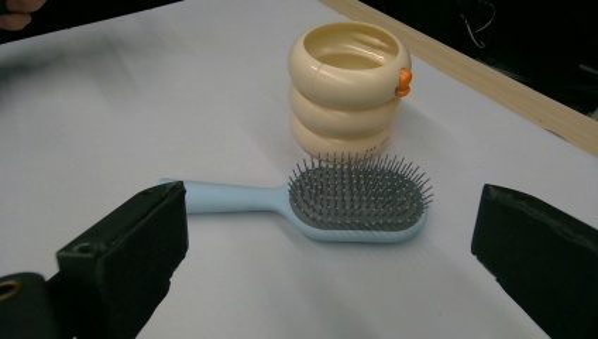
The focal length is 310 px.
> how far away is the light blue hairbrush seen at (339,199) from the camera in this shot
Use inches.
Roughly 9.5 inches
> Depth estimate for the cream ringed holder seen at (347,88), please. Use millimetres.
Roughly 231 millimetres
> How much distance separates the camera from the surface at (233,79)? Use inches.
Roughly 15.3 inches
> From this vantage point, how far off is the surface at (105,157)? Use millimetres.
Roughly 308 millimetres
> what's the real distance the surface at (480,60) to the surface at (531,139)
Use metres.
Roughly 1.494 metres
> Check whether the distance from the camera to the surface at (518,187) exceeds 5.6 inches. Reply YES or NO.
YES
